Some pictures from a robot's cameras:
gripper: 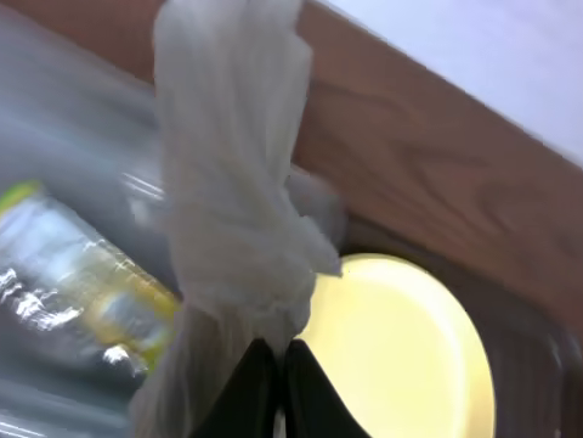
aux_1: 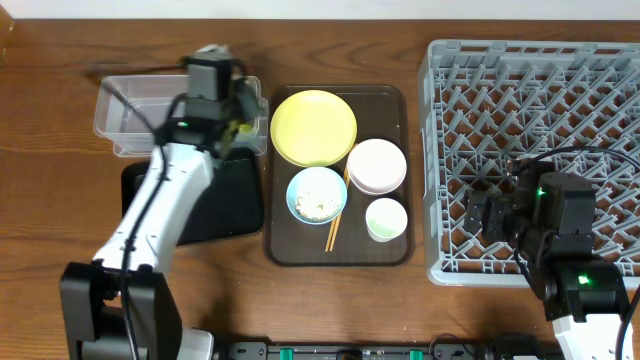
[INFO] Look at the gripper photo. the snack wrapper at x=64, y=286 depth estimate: 0.20 meters
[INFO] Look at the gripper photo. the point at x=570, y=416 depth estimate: 0.34 meters
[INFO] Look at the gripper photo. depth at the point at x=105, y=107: 0.26 meters
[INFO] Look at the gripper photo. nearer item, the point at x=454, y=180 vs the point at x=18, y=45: the point at x=18, y=45
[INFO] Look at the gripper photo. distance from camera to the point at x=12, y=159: 0.23 meters
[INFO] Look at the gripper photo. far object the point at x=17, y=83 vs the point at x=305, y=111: the point at x=305, y=111
